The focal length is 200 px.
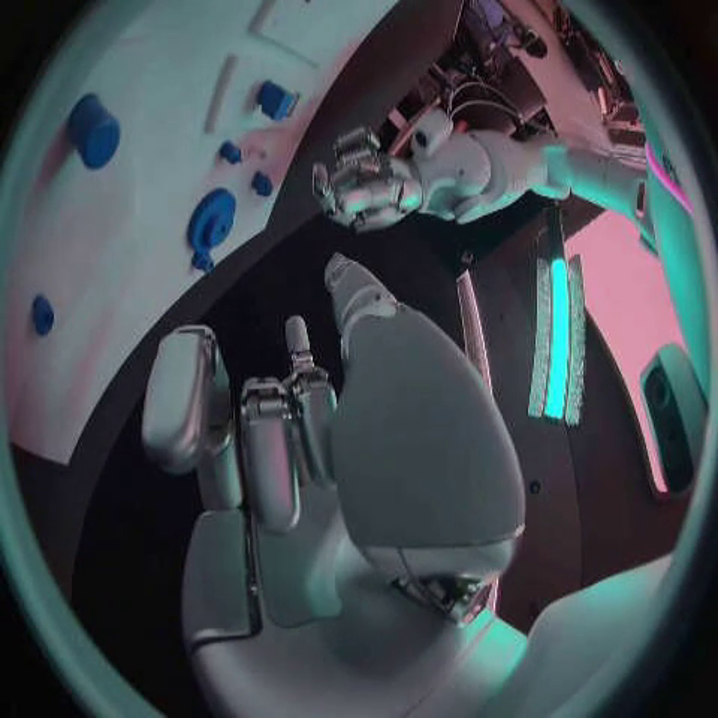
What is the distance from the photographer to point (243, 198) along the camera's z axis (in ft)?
0.642

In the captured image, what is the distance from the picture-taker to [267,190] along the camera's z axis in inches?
7.84

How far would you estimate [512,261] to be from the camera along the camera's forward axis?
70.56 inches

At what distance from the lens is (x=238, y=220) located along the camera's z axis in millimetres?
220

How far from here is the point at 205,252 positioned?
6.88 inches

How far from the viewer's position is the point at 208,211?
0.141 m

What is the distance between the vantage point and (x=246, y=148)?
0.457 feet
